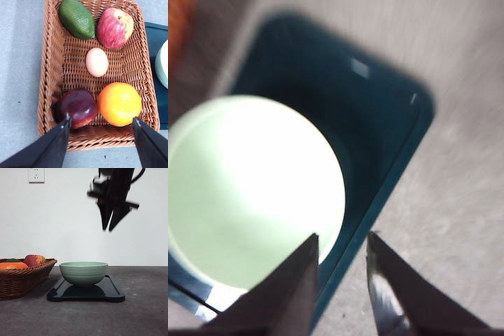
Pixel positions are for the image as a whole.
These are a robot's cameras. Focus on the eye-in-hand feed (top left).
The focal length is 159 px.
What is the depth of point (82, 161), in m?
0.28
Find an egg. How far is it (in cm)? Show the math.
Position in the image: (97, 62)
Endpoints: (96, 47), (96, 77)
Apparent size = 77 - 47 = 30 px
Physical size ~ 5.7 cm
Depth = focal length * physical size / apparent size = 159 * 5.7 / 30 = 30.2 cm
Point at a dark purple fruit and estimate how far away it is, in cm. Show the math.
Position in the image: (78, 106)
Endpoints: (55, 120), (93, 98)
Apparent size = sqrt((93 - 55)**2 + (120 - 98)**2) = 44 px
Physical size ~ 7.0 cm
Depth = focal length * physical size / apparent size = 159 * 7.0 / 44 = 25.3 cm
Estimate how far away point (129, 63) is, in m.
0.34
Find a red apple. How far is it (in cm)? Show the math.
Position in the image: (116, 27)
Endpoints: (105, 46), (123, 11)
Apparent size = sqrt((123 - 105)**2 + (46 - 11)**2) = 39 px
Physical size ~ 7.7 cm
Depth = focal length * physical size / apparent size = 159 * 7.7 / 39 = 31.4 cm
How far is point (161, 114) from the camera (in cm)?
36.0
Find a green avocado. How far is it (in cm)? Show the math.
Position in the image: (77, 18)
Endpoints: (67, 29), (88, 9)
Apparent size = sqrt((88 - 67)**2 + (29 - 9)**2) = 29 px
Physical size ~ 5.5 cm
Depth = focal length * physical size / apparent size = 159 * 5.5 / 29 = 30.2 cm
